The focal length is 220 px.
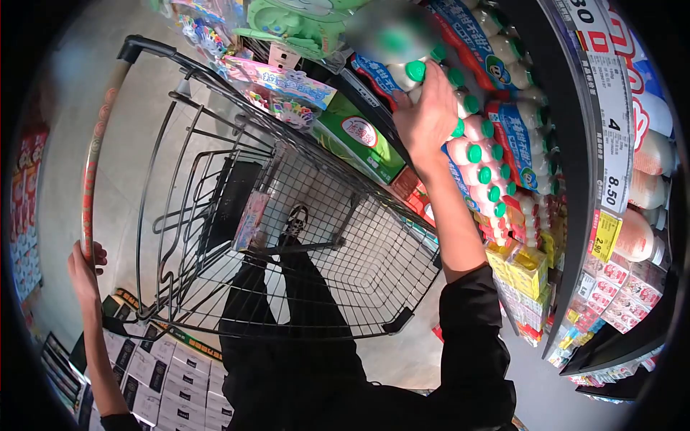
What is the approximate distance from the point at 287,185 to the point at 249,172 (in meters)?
0.184

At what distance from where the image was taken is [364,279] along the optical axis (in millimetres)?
779

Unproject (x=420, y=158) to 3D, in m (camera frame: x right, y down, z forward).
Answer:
(0.102, -0.085, 0.289)

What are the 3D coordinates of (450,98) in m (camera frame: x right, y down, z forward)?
(0.144, -0.168, 0.251)

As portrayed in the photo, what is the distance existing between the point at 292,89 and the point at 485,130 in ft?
1.090

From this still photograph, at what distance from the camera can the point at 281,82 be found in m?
0.279

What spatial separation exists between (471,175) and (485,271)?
0.606 ft

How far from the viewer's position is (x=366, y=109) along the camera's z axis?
1.238ft

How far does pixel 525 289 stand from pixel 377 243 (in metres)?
0.537

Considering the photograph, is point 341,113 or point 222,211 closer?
point 222,211

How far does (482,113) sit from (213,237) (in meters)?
0.609

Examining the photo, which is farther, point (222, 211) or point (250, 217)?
point (250, 217)

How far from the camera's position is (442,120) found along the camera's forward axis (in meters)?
0.255

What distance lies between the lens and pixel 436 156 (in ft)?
0.935

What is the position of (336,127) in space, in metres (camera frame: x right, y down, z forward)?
(-0.030, -0.252, 0.574)

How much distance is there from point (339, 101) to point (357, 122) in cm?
7.6

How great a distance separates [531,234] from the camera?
403 millimetres

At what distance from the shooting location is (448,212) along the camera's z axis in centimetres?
28.4

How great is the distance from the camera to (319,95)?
29.9cm

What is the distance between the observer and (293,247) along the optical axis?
718 mm
